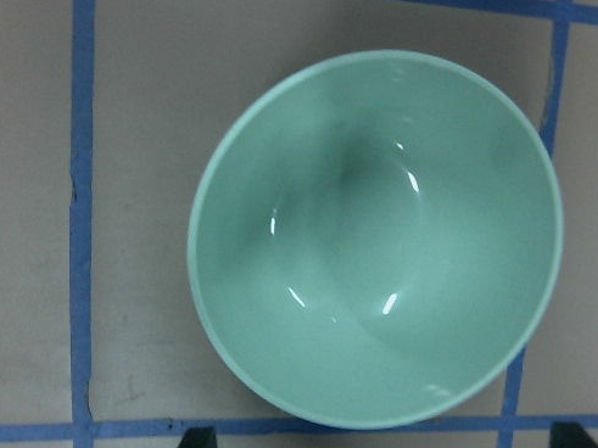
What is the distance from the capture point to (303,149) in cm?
26.8

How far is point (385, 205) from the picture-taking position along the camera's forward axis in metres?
0.286

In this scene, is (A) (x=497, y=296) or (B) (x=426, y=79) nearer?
(B) (x=426, y=79)

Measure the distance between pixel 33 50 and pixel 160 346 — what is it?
0.156 meters

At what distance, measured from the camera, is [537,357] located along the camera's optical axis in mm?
323

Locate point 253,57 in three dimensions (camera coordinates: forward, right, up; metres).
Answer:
(0.282, -0.022, 0.082)

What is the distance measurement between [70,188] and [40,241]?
0.030 m

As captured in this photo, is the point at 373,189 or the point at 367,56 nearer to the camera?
the point at 367,56

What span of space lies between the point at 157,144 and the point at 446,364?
173 mm

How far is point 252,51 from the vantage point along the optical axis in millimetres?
281

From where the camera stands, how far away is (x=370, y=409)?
235 mm

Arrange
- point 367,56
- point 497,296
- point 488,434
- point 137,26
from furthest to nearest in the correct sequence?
1. point 488,434
2. point 137,26
3. point 497,296
4. point 367,56

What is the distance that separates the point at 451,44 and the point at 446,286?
0.125 m

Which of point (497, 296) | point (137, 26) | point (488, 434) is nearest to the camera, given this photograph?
point (497, 296)

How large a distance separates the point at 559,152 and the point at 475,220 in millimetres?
81

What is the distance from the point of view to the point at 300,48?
0.283 metres

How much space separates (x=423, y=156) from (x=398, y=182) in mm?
19

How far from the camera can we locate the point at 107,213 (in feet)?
0.940

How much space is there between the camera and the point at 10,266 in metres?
0.286

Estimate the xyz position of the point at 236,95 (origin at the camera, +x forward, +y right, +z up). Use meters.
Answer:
(0.284, -0.031, 0.064)

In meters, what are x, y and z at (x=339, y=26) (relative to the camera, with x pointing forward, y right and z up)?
(0.283, 0.020, 0.099)

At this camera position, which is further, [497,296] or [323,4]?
[323,4]

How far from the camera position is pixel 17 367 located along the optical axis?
294mm
